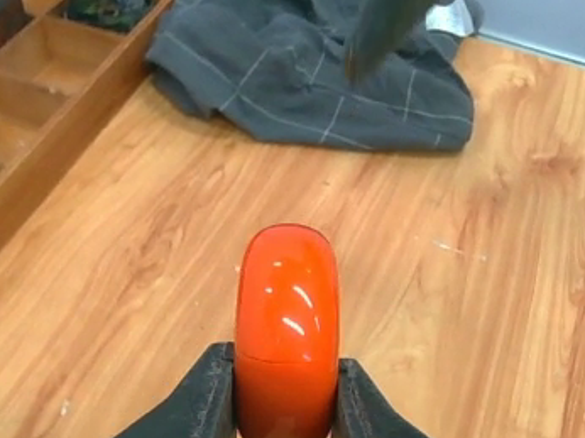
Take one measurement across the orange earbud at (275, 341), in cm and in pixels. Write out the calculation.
Actual span ≈ 1.9 cm
Edges: (235, 341), (338, 341)
Span in pixels = 338 - 235 = 103 px
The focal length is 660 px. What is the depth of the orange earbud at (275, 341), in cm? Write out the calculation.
Depth = focal length · actual span / span in pixels = 660 · 1.9 / 103 = 12.2 cm
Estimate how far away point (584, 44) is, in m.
0.730
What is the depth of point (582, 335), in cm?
45.3
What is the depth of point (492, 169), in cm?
55.2
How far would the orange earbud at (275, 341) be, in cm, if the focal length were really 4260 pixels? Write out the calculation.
Depth = focal length · actual span / span in pixels = 4260 · 1.9 / 103 = 78.6 cm
